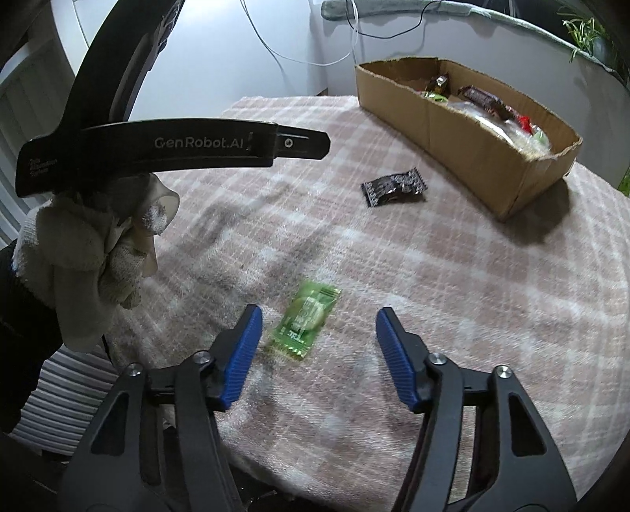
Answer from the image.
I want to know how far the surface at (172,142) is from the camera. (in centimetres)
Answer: I'd say 6.8 centimetres.
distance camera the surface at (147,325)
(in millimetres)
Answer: About 160 millimetres from the camera.
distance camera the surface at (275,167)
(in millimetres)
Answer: The camera is 243 millimetres from the surface at (275,167).
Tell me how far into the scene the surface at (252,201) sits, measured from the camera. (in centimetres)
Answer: It's roughly 21.7 centimetres from the lens.
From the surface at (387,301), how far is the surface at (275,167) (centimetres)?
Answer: It's about 17.7 centimetres.
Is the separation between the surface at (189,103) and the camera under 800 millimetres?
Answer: yes
